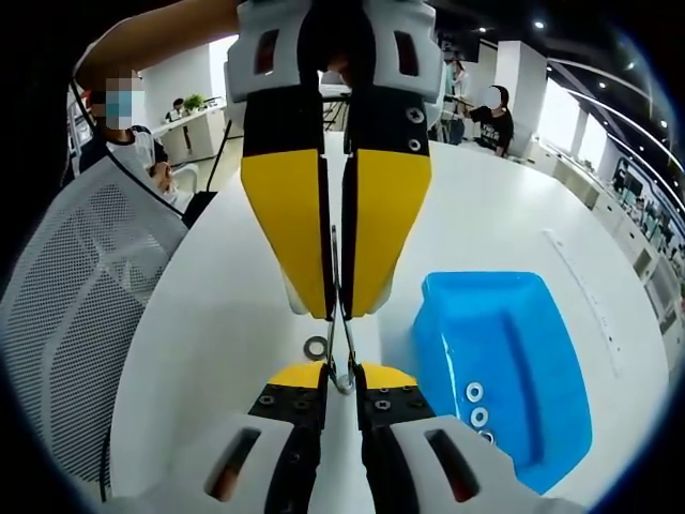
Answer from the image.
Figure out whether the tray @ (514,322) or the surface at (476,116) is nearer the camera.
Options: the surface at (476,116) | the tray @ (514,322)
the tray @ (514,322)
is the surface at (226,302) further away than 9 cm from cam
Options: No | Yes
Yes
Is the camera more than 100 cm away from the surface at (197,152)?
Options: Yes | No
Yes
